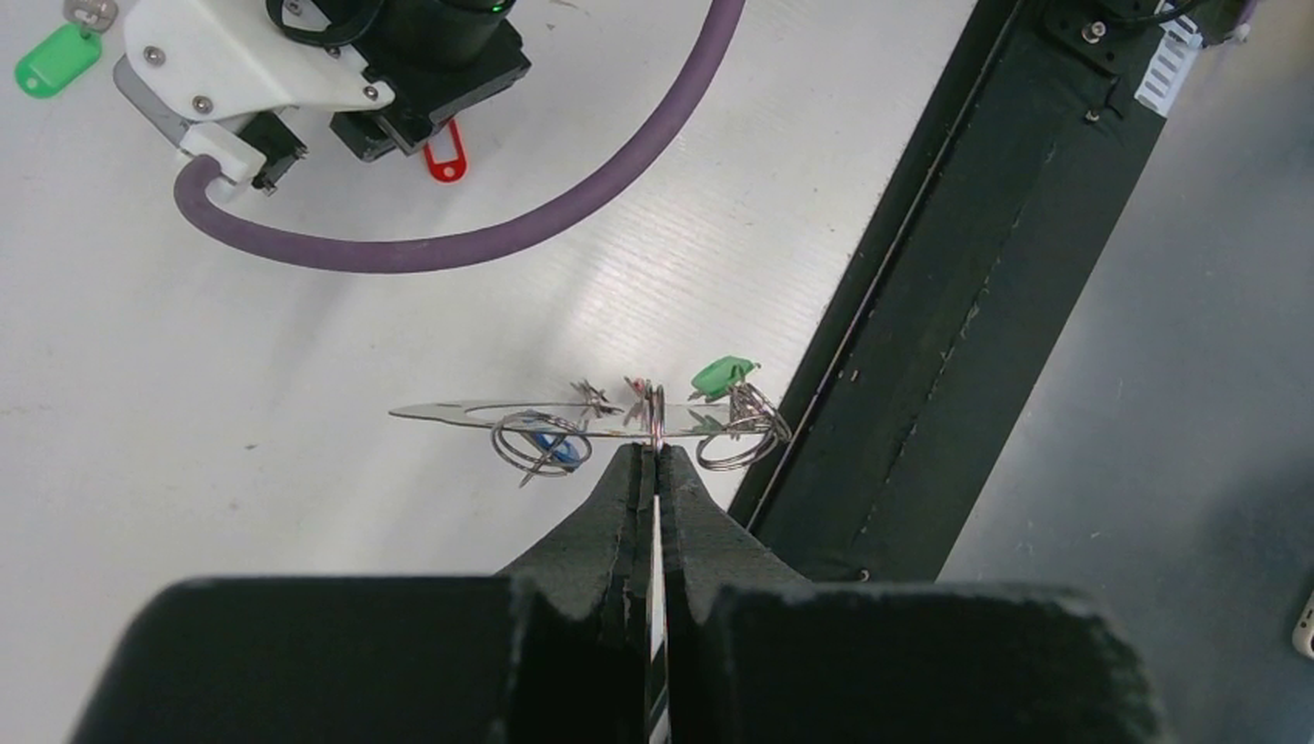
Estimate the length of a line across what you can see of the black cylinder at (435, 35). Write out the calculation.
Physical size ≈ 4.5 cm
Opposite edges: (372, 35), (491, 35)
Size in the image = 491 - 372 = 119 px
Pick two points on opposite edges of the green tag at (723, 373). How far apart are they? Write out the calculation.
Physical size ≈ 3.4 cm
Opposite edges: (701, 394), (741, 358)
Size in the image = sqrt((741 - 701)^2 + (394 - 358)^2) = 54 px
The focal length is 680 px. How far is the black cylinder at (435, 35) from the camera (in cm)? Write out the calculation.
Distance = focal length * physical size / size in the image = 680 * 4.5 / 119 = 25.7 cm
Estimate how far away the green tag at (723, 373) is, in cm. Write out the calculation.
Distance = focal length * physical size / size in the image = 680 * 3.4 / 54 = 42.8 cm
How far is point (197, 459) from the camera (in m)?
0.382
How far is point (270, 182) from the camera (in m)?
0.252
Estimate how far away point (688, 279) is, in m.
0.420
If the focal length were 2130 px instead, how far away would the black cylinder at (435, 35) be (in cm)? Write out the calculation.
Distance = focal length * physical size / size in the image = 2130 * 4.5 / 119 = 80.5 cm
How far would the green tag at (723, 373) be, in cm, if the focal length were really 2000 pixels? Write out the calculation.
Distance = focal length * physical size / size in the image = 2000 * 3.4 / 54 = 125.9 cm
